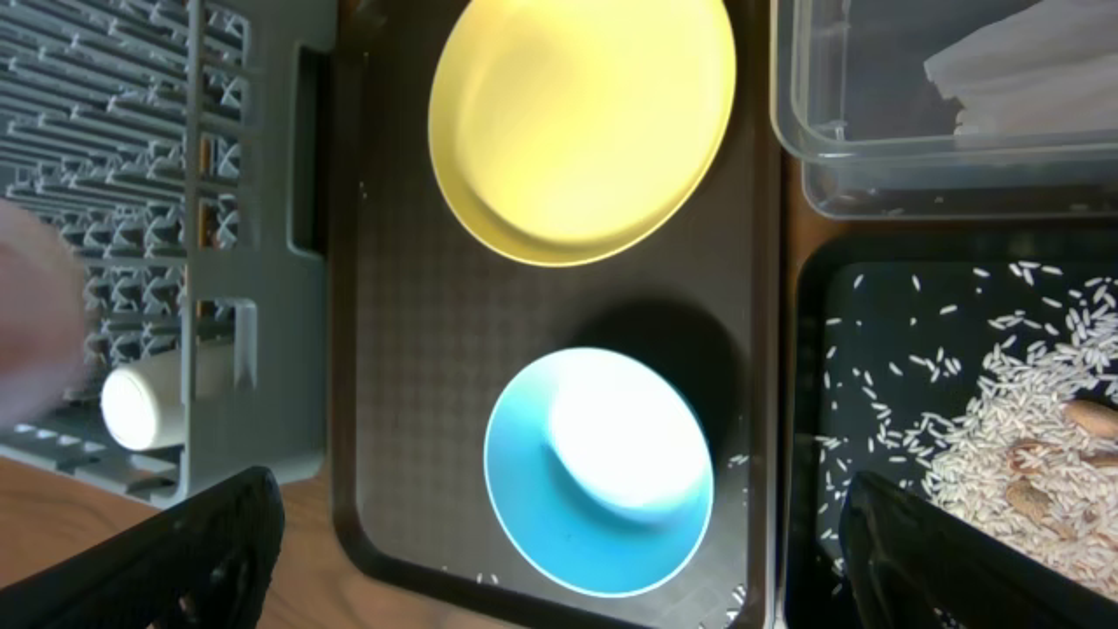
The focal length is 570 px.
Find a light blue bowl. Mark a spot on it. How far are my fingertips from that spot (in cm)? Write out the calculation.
Where the fingertips would meet: pixel (552, 519), depth ≈ 9.5 cm
Light blue bowl: pixel (607, 549), depth ≈ 30.2 cm
Forward = object depth − fingertip depth = 30.2 − 9.5 = 20.7 cm
Right of the fingertips ≈ 2.9 cm
Down from the fingertips ≈ 9.2 cm
Straight-line distance = √(forward² + right² + down²) = √(20.7² + 2.9² + 9.2²) = 22.8 cm
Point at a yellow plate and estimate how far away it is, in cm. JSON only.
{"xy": [584, 89], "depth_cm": 32.6}
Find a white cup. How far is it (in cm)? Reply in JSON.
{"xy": [142, 393], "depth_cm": 36.1}
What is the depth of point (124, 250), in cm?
51.2
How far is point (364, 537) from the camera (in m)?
0.41
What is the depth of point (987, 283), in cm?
24.0
